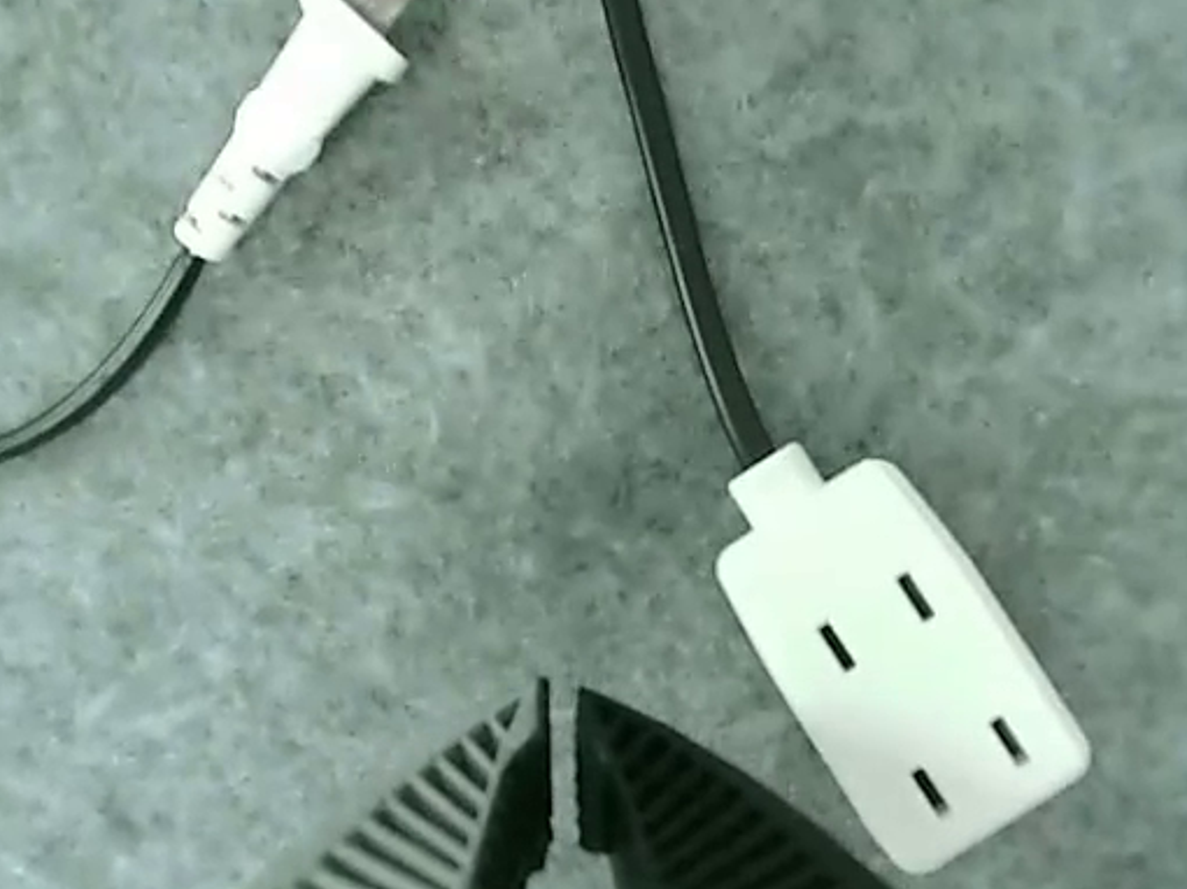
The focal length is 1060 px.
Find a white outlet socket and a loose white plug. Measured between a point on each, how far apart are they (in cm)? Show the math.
White outlet socket: pixel (904, 662), depth: about 12.2 cm
Loose white plug: pixel (303, 96), depth: about 11.3 cm
Difference across the image: about 9.0 cm
Depth difference = 12.2 - 11.3 = 0.9 cm
Distance = sqrt(difference across the image^2 + depth difference^2) = sqrt(9.0^2 + 0.9^2) = 9.0 cm
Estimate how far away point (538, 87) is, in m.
0.119
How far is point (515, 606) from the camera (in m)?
0.127
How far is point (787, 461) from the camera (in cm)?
12.1
